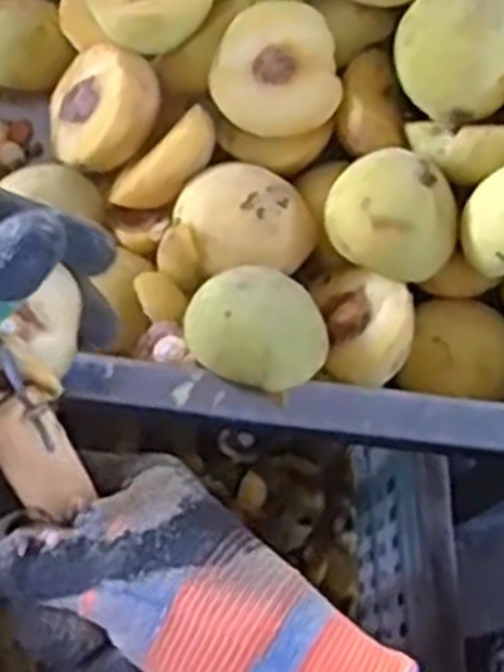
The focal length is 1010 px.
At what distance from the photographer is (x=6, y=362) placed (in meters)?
0.33

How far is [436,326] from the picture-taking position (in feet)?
1.55

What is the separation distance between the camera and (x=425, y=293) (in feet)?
1.57

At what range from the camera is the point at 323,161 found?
49.6 centimetres

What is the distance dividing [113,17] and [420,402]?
222mm

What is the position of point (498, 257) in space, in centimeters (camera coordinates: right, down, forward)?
(10.6, -3.4, 44.7)

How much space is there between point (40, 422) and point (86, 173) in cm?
20.1

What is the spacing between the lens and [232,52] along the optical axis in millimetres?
469

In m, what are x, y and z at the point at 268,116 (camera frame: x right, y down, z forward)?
(0.007, -0.104, 0.481)

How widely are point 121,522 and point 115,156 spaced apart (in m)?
0.22

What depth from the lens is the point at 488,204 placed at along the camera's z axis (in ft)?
1.49

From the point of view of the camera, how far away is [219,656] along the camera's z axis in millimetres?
300

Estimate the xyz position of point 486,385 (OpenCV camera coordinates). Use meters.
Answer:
(0.104, 0.022, 0.463)

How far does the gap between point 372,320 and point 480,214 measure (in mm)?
66

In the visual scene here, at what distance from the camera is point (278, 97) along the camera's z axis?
47.9cm

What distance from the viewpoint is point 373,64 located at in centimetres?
50.8
